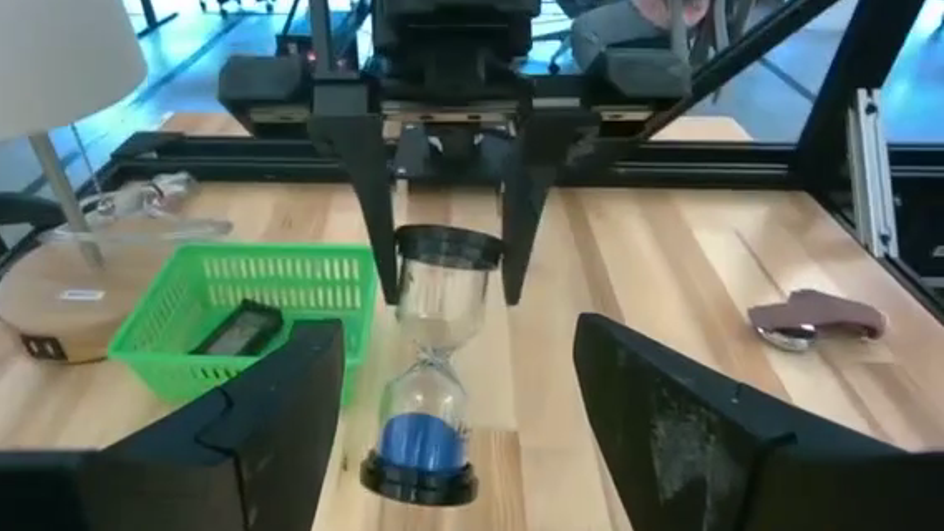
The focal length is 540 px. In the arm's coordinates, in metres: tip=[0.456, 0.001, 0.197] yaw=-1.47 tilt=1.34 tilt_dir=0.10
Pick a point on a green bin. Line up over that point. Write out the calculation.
Green bin: pixel (234, 334)
Where the gripper would land: below the image
Gap right in the image: about -0.144 m
Gap up in the image: about 0.200 m
Image right, in the arm's axes = (cos(yaw), sin(yaw)) = (cos(-1.47), sin(-1.47)) = (0.101, -0.995)
Image up, in the arm's axes = (-sin(yaw), cos(yaw)) = (0.995, 0.101)
Move = gap right * image right + gap up * image up = -0.144 * (0.101, -0.995) + 0.200 * (0.995, 0.101) = (0.184, 0.163) m
Target = tip + move = (0.456, 0.001) + (0.184, 0.163) = (0.640, 0.164) m
Distance to move = sqrt(0.184^2 + 0.163^2) = 0.246 m
Lined up already (within 0.02 m)? 0.246 >= 0.02, so no
